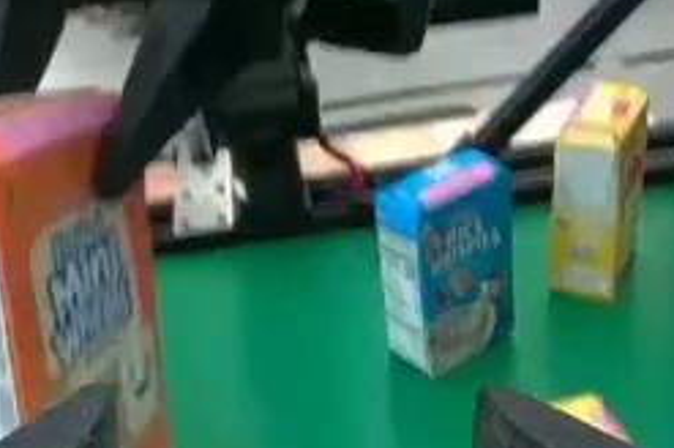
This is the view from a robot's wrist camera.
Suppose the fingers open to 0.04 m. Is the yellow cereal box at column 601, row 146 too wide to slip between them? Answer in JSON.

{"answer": true}

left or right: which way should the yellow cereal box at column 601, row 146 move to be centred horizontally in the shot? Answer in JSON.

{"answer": "left"}

